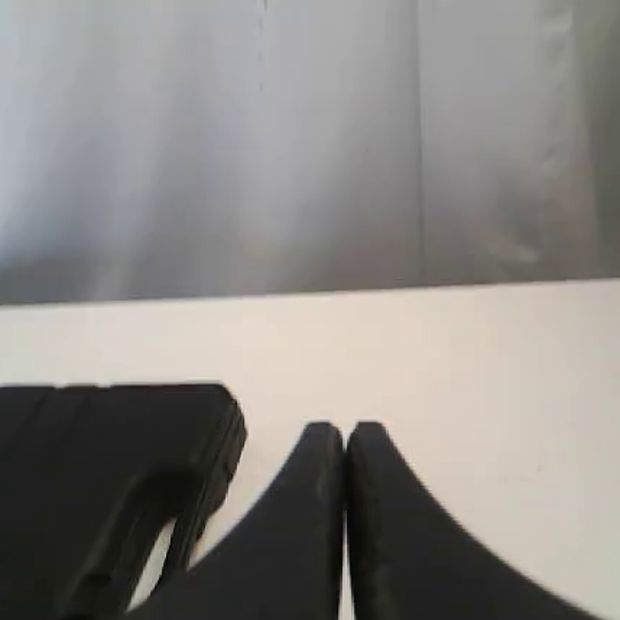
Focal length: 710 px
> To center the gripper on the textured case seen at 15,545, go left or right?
Left, as far as I can tell.
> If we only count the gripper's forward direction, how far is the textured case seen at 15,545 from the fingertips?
Around 27.1 cm forward.
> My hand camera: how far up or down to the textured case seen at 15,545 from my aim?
Offset is 21.6 cm down.
